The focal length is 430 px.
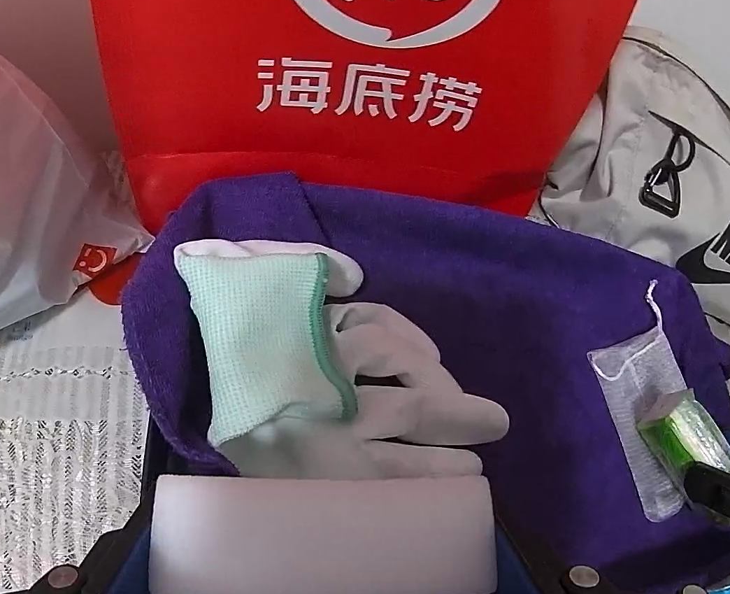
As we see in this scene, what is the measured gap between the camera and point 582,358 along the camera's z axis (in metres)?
0.23

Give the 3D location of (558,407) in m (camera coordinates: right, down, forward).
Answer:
(0.102, 0.053, 0.202)

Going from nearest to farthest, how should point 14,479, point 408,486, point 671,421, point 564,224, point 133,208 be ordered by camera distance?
1. point 408,486
2. point 14,479
3. point 671,421
4. point 133,208
5. point 564,224

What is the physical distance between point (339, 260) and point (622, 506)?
0.19m

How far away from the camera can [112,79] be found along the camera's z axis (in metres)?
0.14

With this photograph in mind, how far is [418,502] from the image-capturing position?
9.1 cm

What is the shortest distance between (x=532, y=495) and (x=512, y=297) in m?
0.11

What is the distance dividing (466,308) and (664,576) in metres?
0.18

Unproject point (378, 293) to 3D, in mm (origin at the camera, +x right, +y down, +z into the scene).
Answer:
(7, -2, 214)

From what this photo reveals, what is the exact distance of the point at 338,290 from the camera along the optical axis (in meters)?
0.19

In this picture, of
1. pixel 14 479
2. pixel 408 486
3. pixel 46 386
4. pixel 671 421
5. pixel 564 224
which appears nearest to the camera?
pixel 408 486

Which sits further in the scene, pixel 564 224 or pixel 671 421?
pixel 564 224

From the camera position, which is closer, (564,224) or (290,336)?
(290,336)

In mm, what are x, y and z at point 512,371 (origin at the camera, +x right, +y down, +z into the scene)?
(76, 36, 208)

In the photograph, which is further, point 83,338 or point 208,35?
point 83,338

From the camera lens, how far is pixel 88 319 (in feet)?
0.58

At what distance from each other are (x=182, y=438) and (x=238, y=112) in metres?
0.14

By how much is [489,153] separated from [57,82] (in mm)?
222

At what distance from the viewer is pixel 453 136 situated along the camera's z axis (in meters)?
0.20

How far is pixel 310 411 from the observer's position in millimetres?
148

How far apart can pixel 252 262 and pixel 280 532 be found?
10.6 centimetres

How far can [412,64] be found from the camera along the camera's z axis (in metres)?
0.16

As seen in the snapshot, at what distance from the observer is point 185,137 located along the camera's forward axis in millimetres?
178
